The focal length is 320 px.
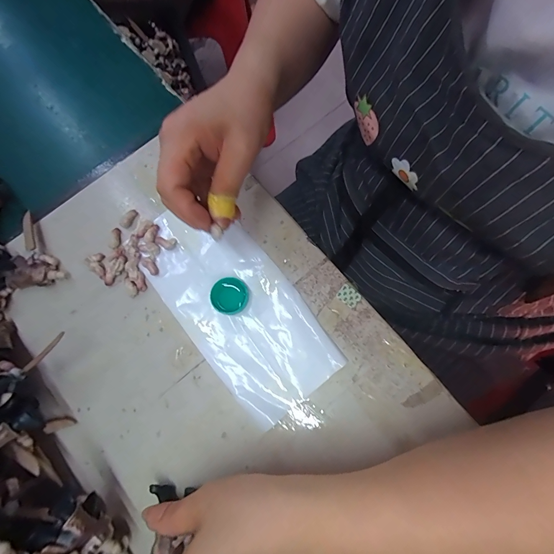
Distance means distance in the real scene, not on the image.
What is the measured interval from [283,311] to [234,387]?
0.076 m

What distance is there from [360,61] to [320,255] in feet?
0.537

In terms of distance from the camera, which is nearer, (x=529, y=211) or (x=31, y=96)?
(x=529, y=211)

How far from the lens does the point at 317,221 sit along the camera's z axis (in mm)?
463

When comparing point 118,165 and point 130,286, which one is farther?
point 118,165

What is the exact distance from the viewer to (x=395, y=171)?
0.944 ft

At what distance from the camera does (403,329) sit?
397 mm

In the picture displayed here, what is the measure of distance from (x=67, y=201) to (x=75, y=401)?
19.0cm

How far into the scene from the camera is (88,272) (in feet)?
0.990

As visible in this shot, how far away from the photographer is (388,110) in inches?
10.09

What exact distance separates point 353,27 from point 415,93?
0.086 m

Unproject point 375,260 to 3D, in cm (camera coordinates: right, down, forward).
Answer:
(12.3, -2.1, 40.5)

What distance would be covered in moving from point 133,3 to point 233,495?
0.754 m

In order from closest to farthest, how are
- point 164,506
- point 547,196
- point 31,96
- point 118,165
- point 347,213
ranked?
point 547,196, point 164,506, point 118,165, point 347,213, point 31,96

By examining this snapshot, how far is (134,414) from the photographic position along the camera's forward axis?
27.4 cm

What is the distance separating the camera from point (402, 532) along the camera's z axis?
174mm

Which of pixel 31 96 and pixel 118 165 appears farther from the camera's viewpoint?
pixel 31 96

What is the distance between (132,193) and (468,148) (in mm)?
288

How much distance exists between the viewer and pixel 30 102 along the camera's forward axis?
1.813ft

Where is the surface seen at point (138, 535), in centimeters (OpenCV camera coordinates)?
(-10.7, 20.0, 25.0)

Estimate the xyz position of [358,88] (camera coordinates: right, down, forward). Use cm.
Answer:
(7.1, -16.4, 28.1)

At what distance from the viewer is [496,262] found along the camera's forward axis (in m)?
0.308

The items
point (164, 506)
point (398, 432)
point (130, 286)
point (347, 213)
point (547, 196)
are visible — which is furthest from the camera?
point (347, 213)
